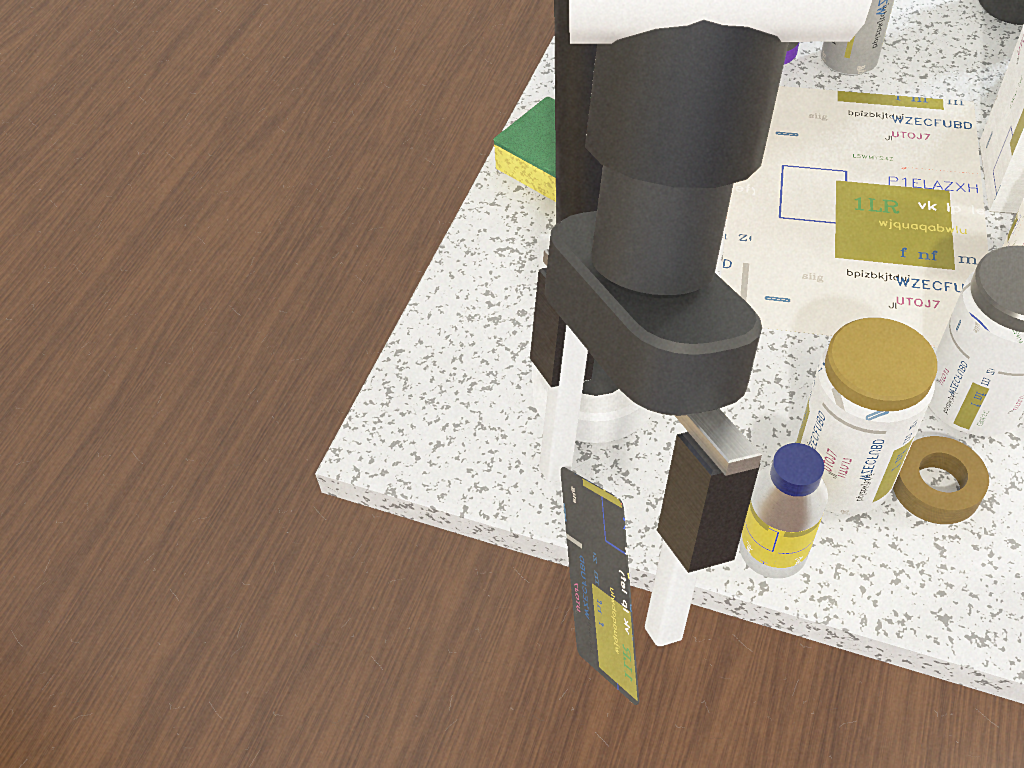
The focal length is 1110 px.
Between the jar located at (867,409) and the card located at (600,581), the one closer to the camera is the card.
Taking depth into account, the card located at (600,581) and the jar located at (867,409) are 0.29 meters apart.
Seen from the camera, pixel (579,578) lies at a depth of 0.46 meters.
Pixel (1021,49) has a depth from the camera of 0.88 meters.
